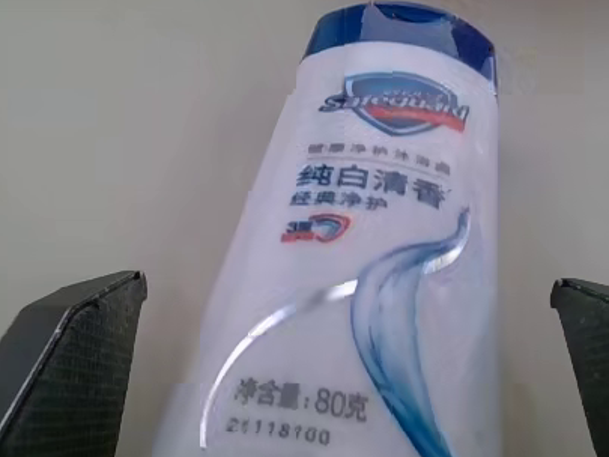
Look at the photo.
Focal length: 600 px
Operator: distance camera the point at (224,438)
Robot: 7.3 cm.
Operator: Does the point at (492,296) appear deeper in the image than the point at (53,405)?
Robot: Yes.
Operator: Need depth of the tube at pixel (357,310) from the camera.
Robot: 8.4 cm.
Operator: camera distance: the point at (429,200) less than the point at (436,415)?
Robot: No.
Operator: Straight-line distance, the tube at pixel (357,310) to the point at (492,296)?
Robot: 2.5 cm.
